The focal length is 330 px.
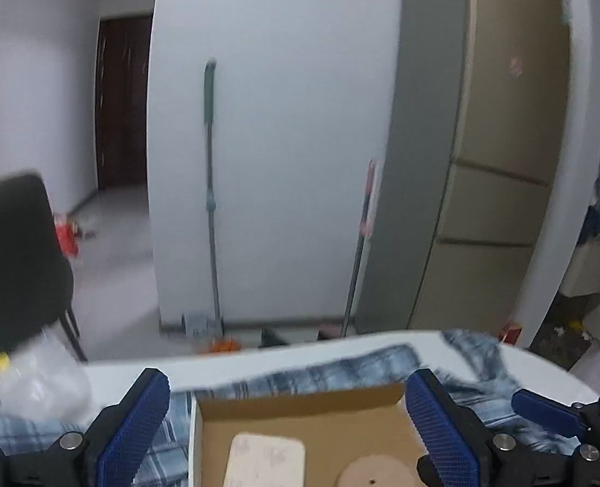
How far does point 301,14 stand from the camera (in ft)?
3.442

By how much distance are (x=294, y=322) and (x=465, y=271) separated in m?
0.853

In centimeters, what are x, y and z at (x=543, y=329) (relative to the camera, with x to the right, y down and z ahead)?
(168.6, 53.3, 178.5)

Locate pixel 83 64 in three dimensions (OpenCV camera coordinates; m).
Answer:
(-2.238, -1.993, 2.608)

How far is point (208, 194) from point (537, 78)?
126.8 centimetres

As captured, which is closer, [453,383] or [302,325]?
[453,383]

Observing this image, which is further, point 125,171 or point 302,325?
point 125,171

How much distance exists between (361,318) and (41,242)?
139.6cm

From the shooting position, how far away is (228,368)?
0.390 meters

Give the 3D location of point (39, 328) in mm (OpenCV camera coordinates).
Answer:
(-822, 243, 792)

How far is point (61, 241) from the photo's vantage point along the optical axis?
1848mm

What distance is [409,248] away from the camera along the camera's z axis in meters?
1.156

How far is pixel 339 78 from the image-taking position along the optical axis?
1184 mm

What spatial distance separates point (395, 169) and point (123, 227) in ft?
7.792

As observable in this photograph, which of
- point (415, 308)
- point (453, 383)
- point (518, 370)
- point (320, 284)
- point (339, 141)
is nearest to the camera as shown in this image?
point (453, 383)

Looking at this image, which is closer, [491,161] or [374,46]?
[491,161]

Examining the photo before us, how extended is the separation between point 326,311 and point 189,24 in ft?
4.605

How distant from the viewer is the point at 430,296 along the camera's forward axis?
1069 mm

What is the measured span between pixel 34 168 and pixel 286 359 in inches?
108.46

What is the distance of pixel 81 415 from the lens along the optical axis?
0.246 m

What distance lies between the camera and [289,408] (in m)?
0.313

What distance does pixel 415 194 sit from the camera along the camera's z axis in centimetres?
112.1

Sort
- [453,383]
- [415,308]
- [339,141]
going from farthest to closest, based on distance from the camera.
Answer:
[339,141]
[415,308]
[453,383]
